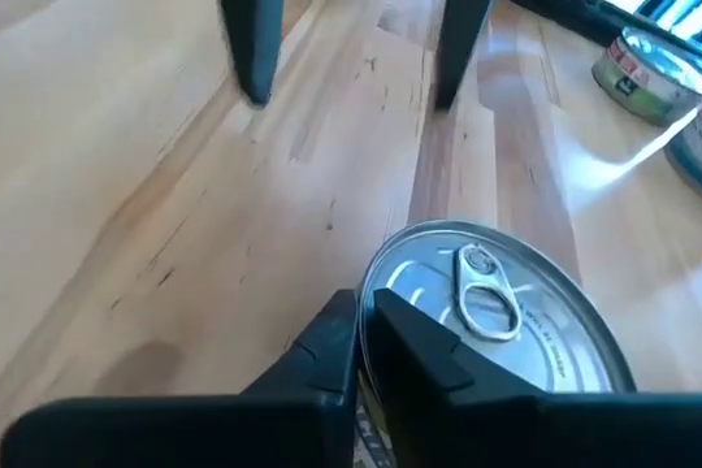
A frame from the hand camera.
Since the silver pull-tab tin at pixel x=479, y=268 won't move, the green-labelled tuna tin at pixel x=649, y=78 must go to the left in the image to meet it.
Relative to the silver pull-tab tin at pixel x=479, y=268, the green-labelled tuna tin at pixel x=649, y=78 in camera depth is farther.
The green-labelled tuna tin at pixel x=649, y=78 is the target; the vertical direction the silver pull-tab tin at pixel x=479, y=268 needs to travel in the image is up.
